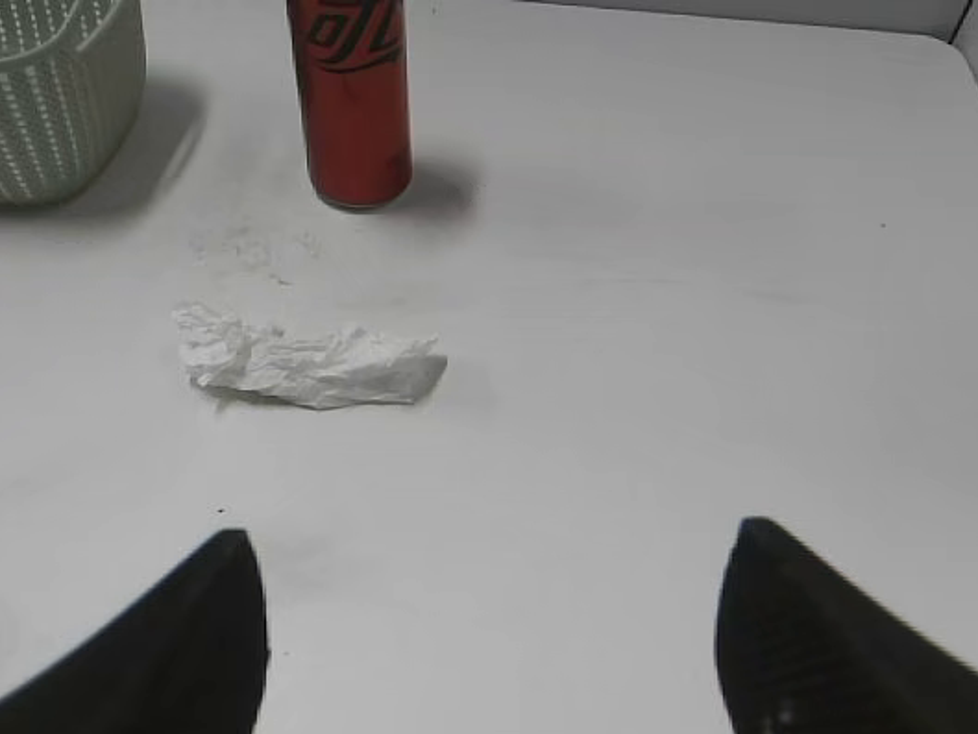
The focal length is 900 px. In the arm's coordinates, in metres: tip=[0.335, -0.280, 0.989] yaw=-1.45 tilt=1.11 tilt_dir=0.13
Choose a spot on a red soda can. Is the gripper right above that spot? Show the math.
Red soda can: at (350, 97)
Spot straight below the gripper: below the image
Error right in the image ~ -0.064 m
Error up in the image ~ 0.325 m
Image right, in the arm's axes = (cos(yaw), sin(yaw)) = (cos(-1.45), sin(-1.45)) = (0.121, -0.993)
Image up, in the arm's axes = (-sin(yaw), cos(yaw)) = (0.993, 0.121)
Move = error right * image right + error up * image up = -0.064 * (0.121, -0.993) + 0.325 * (0.993, 0.121) = (0.315, 0.103) m
New position = tip + move = (0.335, -0.280) + (0.315, 0.103) = (0.650, -0.177) m
Distance to move = sqrt(0.315**2 + 0.103**2) = 0.331 m
Lined up (within 0.02 m)? 0.331 >= 0.02, so no
